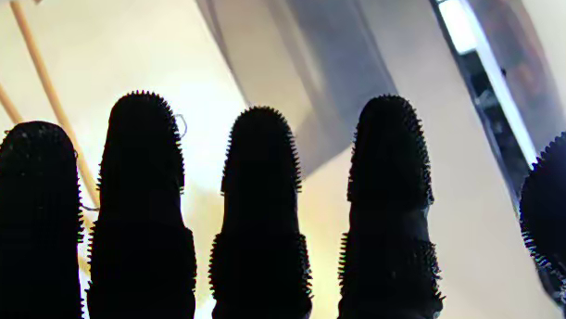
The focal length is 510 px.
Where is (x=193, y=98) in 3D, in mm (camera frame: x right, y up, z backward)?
(-127, 85, -706)

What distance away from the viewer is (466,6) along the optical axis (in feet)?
4.765

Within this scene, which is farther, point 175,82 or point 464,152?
point 464,152

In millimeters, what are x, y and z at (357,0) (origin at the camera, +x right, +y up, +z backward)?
(138, 298, -948)

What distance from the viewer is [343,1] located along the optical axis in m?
0.925

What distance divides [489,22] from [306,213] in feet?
3.390

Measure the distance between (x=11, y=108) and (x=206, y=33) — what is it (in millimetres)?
291

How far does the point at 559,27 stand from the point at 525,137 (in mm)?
597

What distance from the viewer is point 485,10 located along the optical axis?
152.0cm

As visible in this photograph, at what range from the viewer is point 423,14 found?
1074 millimetres

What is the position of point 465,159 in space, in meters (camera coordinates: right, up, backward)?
(0.390, 0.002, -1.108)

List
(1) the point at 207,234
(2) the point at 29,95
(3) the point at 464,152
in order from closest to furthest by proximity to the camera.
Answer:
(2) the point at 29,95 → (1) the point at 207,234 → (3) the point at 464,152

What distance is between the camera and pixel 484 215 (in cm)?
112.4

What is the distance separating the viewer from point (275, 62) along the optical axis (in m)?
0.811

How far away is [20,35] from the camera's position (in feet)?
1.856

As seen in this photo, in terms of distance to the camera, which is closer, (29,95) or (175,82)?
(29,95)

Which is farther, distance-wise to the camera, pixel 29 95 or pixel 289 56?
pixel 289 56

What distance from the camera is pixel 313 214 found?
0.826 metres

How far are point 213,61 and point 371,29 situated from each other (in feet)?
1.215

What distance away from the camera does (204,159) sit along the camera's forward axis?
27.83 inches

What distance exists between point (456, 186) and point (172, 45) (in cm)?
66.8

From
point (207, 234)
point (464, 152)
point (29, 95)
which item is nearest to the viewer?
point (29, 95)

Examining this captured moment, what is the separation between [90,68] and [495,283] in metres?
0.929
